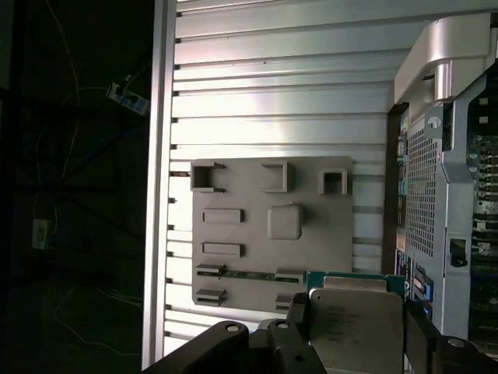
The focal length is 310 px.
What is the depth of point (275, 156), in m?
0.41
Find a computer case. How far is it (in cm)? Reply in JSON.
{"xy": [424, 195], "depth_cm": 26.4}
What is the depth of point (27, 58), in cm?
144.1
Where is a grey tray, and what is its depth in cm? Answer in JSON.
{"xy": [249, 195], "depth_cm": 41.2}
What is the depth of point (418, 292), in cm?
28.4
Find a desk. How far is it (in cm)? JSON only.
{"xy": [272, 101], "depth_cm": 41.4}
